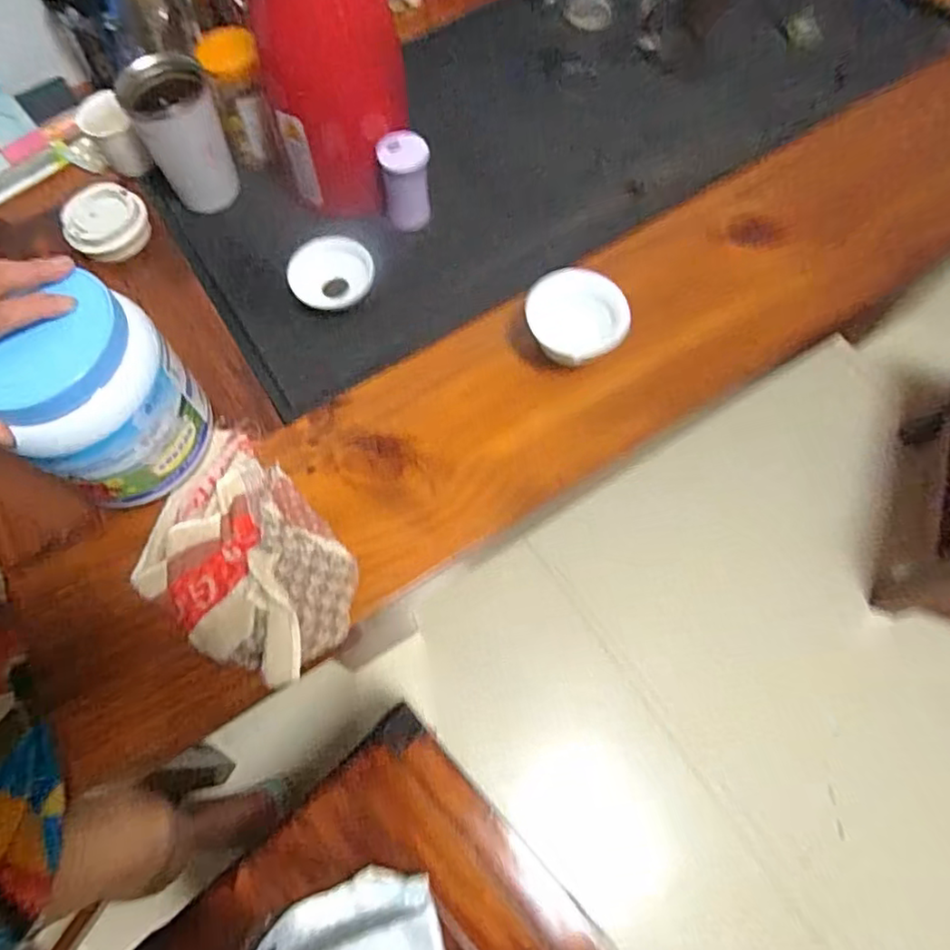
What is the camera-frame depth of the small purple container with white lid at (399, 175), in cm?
64.6
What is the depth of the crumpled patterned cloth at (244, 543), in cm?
51.5
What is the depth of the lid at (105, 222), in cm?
67.6
